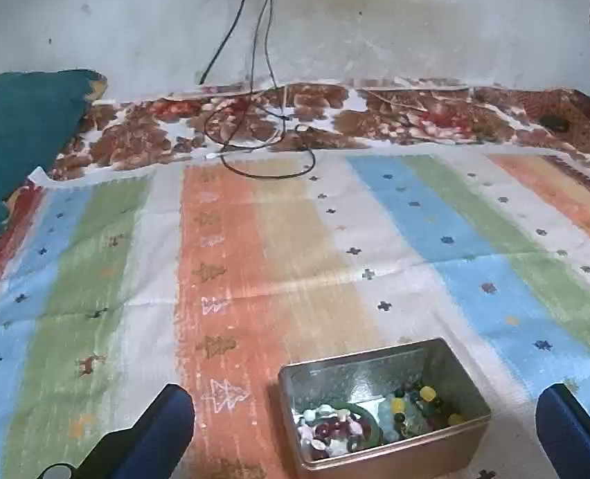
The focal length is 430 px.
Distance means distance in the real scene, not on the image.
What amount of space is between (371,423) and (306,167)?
55.6 centimetres

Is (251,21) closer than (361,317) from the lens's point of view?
No

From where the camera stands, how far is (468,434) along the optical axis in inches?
10.26

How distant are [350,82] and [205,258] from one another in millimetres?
796

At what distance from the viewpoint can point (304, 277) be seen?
0.518m

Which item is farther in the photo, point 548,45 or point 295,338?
point 548,45

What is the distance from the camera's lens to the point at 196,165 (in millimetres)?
813

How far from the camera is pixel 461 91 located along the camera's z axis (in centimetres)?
116.2

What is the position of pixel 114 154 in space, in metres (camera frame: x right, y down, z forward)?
(-0.406, -0.192, 0.879)

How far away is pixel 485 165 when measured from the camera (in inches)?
33.62

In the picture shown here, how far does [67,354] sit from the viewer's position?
403 mm

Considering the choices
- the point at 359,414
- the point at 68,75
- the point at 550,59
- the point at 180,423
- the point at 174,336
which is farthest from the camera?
the point at 550,59

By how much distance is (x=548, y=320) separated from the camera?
0.436m

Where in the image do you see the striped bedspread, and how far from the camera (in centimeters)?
(253,259), 55.4 centimeters

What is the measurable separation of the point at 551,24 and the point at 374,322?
4.240 feet

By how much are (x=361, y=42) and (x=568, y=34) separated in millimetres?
751

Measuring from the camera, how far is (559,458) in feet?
0.260

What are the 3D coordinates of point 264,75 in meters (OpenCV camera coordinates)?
(-0.095, -0.455, 1.126)

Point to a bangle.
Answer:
(357,425)
